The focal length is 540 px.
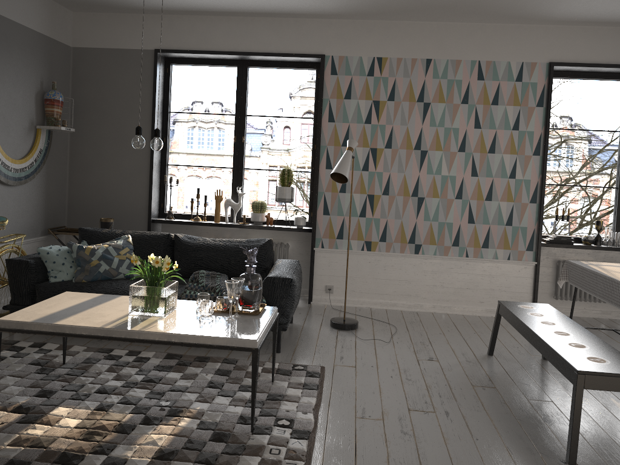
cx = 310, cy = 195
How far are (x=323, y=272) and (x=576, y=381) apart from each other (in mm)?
3211

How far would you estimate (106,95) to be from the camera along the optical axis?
19.1 ft

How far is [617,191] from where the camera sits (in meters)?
5.61

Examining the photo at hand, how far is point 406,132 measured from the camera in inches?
219

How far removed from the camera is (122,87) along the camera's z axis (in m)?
5.81

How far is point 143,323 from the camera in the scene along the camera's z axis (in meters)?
2.95

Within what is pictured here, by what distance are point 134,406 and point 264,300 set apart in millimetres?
1312

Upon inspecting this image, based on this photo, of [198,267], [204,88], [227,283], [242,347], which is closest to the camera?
[242,347]

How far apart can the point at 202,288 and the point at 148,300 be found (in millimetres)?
1154

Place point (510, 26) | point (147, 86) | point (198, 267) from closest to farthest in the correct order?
point (198, 267)
point (510, 26)
point (147, 86)

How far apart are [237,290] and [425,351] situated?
1.91 meters

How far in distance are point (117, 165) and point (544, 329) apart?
4496 millimetres

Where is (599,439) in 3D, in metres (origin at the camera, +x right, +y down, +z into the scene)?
(1.59, 1.34, 2.95)

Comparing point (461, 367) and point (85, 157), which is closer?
point (461, 367)

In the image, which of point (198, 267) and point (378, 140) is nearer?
point (198, 267)

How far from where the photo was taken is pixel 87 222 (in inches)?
232

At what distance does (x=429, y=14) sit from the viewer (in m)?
5.27

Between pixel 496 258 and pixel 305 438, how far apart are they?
3454 millimetres

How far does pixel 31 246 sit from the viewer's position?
5313 millimetres

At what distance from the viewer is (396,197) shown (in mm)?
5600

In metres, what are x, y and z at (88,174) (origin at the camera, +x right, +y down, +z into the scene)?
(-2.44, -0.23, 5.88)

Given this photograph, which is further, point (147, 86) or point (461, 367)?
point (147, 86)

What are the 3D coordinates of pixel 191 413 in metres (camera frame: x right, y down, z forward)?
(-0.66, 1.20, 2.96)
